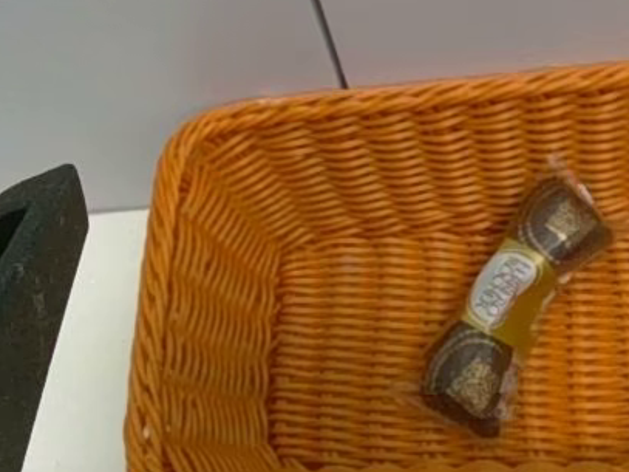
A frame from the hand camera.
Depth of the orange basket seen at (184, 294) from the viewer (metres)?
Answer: It's roughly 0.445 m from the lens.
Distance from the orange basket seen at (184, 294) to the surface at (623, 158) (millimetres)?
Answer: Around 211 mm, point to point.
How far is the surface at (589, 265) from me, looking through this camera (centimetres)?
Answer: The surface at (589, 265) sits about 47.7 cm away.
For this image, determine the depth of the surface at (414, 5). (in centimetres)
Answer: Looks like 41.6 cm.
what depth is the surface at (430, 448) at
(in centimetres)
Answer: The depth is 45.4 cm.
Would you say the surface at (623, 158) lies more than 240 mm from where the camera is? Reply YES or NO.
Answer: YES
